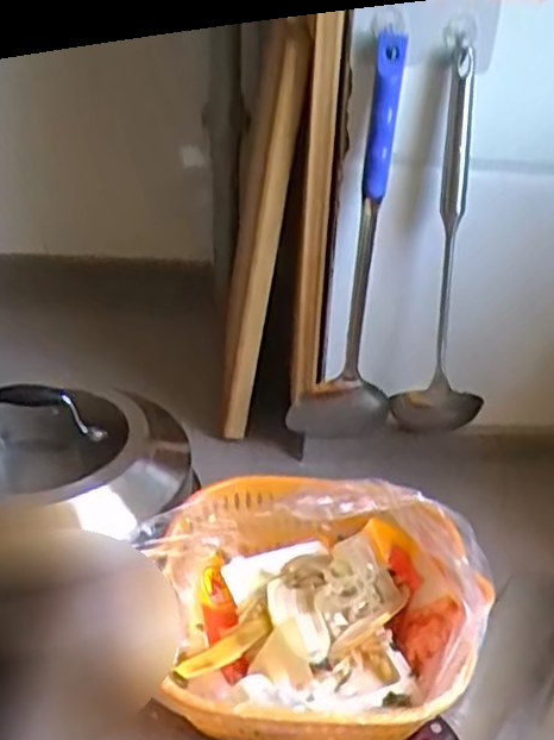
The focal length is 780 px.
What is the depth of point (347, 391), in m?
0.668
